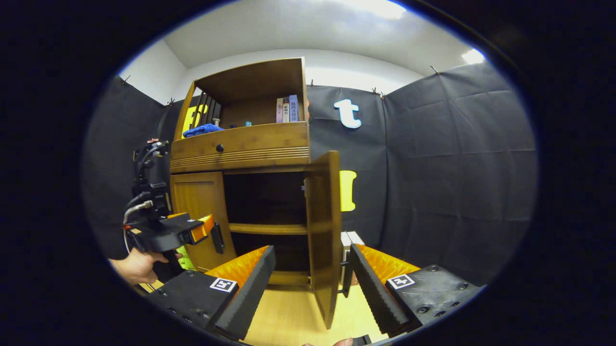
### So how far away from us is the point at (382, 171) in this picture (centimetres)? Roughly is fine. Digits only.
104

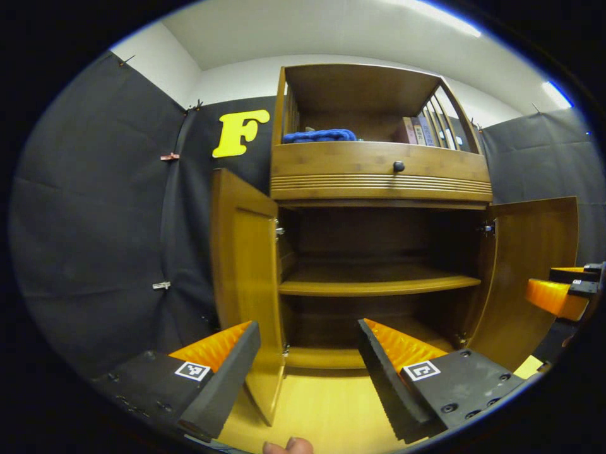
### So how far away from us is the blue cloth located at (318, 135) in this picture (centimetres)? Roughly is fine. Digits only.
48

